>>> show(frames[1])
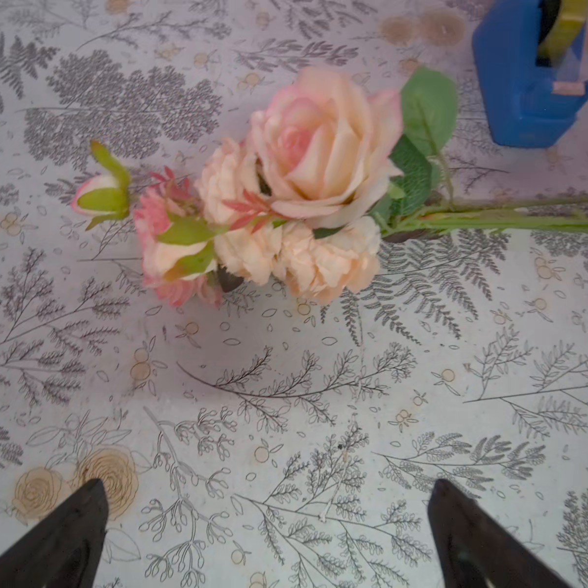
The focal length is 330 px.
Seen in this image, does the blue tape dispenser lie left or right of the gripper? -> right
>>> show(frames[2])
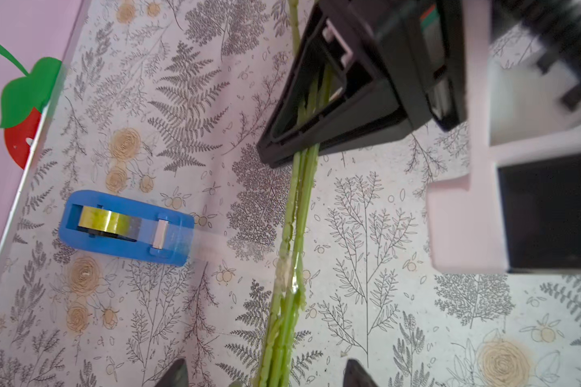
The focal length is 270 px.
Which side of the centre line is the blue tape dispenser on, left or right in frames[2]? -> left
